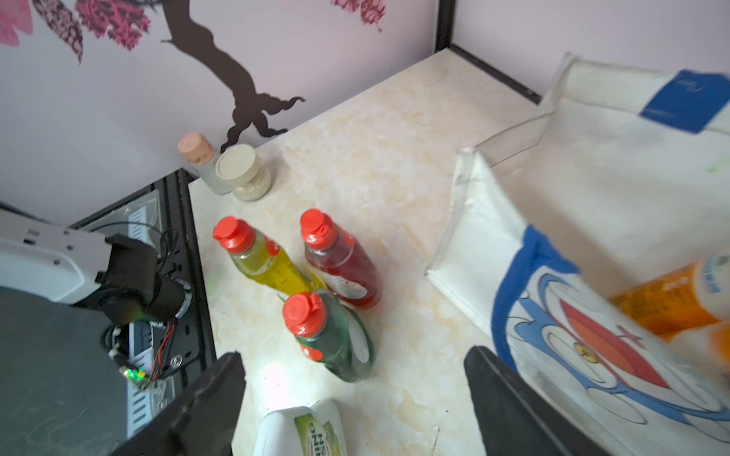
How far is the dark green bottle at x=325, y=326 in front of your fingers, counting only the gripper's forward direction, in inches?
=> Approx. 3.2 inches
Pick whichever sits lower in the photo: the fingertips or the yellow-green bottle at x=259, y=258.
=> The fingertips
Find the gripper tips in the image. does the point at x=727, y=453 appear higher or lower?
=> Lower
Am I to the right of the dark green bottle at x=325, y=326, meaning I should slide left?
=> Yes
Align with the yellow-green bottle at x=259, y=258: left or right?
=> Left
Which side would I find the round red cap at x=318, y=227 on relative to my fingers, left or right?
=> Left
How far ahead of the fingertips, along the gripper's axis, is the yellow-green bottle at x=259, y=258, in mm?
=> Approx. 147 millimeters
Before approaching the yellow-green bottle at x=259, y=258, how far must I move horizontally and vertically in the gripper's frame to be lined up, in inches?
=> Left: 3.8 inches, down: 2.3 inches
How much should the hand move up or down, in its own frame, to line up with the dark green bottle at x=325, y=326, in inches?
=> Down: 2.8 inches
